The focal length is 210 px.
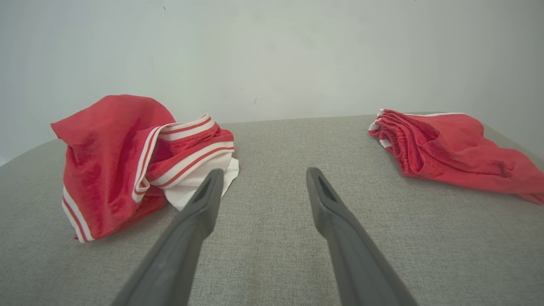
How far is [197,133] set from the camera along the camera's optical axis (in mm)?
247

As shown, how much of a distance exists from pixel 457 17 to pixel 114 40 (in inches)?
33.19

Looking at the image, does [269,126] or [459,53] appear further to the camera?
[459,53]

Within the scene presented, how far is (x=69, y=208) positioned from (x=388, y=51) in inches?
25.38

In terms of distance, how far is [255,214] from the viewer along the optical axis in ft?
0.738

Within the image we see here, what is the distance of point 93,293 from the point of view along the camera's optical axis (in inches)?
7.03

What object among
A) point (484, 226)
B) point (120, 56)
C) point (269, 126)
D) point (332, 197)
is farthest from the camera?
point (120, 56)

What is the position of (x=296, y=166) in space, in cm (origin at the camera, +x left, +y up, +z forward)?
(-3.1, 0.3, 28.5)

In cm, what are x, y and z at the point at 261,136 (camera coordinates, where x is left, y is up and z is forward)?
(2.2, 5.8, 37.4)

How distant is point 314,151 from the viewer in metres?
0.312

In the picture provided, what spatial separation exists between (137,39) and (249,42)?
30.2 cm

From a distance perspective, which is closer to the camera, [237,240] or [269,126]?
[237,240]

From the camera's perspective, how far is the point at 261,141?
1.172 feet

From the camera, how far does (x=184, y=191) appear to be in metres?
0.244

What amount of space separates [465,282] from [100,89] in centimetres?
89.6

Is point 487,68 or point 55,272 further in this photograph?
point 487,68

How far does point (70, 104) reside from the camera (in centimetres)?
65.6

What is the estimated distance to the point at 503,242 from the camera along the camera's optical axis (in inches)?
6.88

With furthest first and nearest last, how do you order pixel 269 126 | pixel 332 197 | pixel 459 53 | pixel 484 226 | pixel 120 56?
pixel 120 56
pixel 459 53
pixel 269 126
pixel 484 226
pixel 332 197

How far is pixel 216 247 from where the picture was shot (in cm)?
20.0

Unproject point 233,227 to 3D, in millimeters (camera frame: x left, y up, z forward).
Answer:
(42, -61, 215)

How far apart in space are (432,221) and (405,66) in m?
0.460

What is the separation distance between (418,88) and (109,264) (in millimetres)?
695
